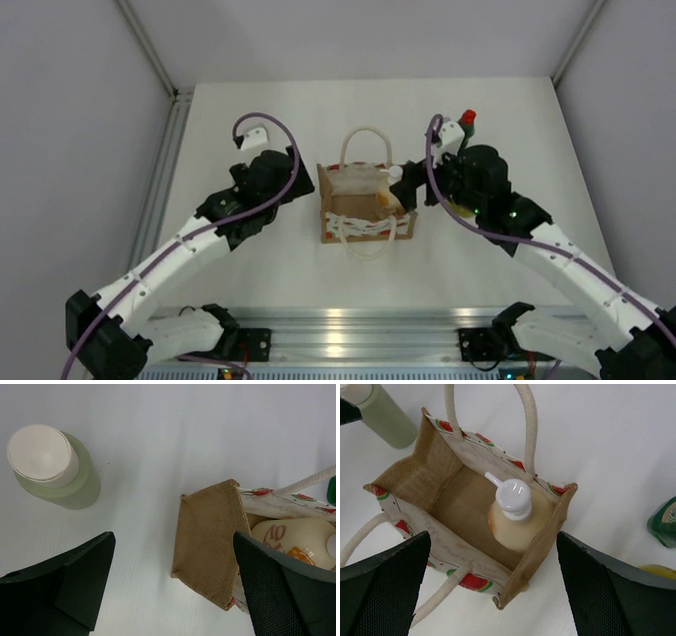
> does the dark green bottle located at (665, 523) fall within 20 cm of gripper tips
Format: JSON
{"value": false}
